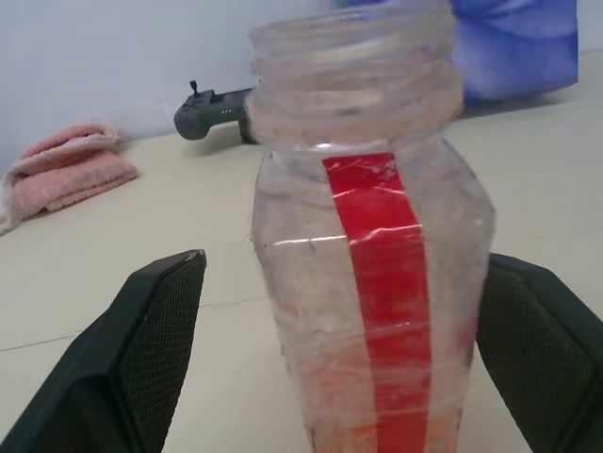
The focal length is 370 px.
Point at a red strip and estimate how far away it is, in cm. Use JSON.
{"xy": [382, 226], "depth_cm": 6.6}
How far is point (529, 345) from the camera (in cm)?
6.8
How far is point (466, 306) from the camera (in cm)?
7.8
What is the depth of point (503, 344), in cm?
7.5
